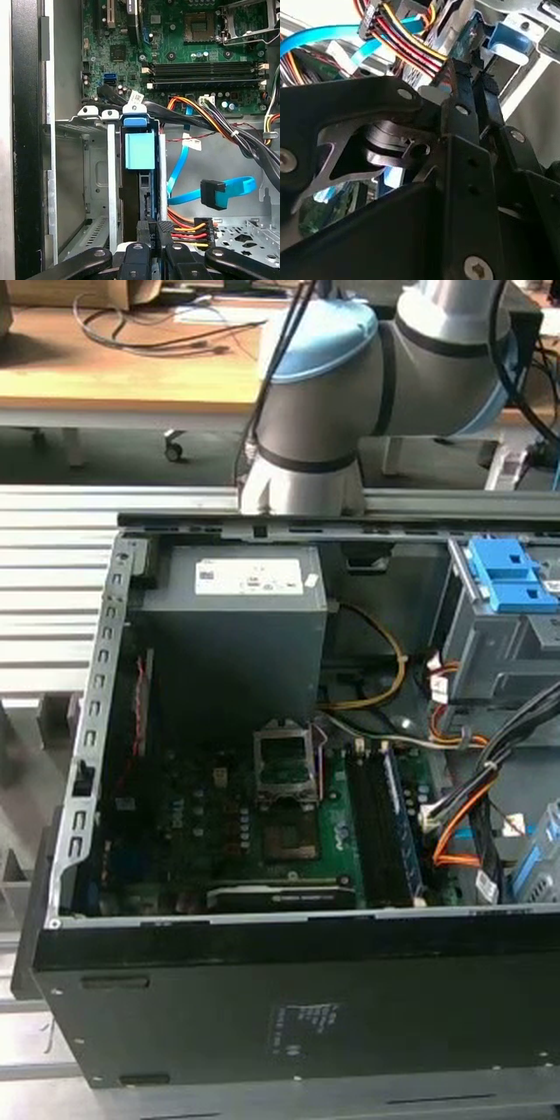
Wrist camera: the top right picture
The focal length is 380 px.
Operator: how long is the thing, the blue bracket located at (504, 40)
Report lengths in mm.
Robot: 17
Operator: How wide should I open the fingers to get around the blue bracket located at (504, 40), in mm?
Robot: 12
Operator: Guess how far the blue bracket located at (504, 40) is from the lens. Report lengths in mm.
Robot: 149
